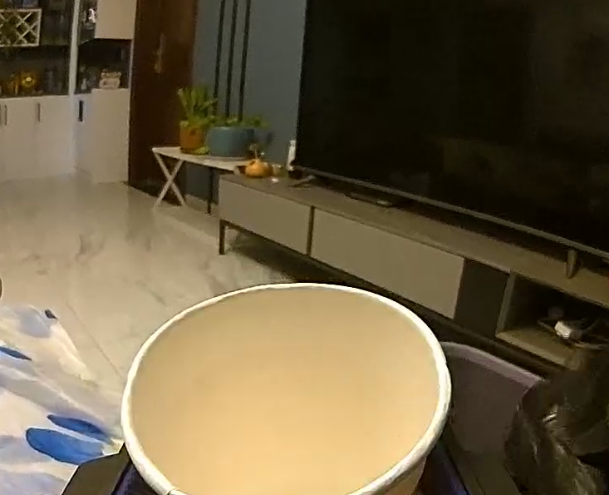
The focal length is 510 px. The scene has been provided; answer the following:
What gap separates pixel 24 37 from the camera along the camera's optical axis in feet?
13.033

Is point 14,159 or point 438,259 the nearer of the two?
point 438,259

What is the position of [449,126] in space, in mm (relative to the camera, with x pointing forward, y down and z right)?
(1672, -421, 498)

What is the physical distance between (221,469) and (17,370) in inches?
9.87

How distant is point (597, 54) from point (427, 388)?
150.0 centimetres

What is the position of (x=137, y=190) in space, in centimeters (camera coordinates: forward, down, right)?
(388.1, -47.2, -132.6)

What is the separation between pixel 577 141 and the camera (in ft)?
4.319

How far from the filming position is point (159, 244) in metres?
2.556

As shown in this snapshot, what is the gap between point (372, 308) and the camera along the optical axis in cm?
12.3

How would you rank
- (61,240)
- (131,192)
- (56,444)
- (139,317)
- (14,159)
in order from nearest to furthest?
1. (56,444)
2. (139,317)
3. (61,240)
4. (131,192)
5. (14,159)

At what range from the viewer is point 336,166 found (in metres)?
2.123

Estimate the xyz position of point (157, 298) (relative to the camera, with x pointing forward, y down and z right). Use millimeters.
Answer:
(1911, 192, -573)

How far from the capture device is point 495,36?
1.469 metres

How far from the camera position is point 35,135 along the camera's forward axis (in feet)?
13.981

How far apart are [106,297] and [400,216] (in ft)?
3.802

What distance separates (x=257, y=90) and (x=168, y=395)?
2817 millimetres

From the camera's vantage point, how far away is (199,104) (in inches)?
111.99

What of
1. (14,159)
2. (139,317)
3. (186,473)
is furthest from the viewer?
(14,159)

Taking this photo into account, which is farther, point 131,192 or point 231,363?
point 131,192

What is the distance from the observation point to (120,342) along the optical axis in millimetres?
1544

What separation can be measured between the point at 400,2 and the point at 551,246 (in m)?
1.037

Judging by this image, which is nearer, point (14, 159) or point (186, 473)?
point (186, 473)

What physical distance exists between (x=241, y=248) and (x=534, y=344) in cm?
161.6
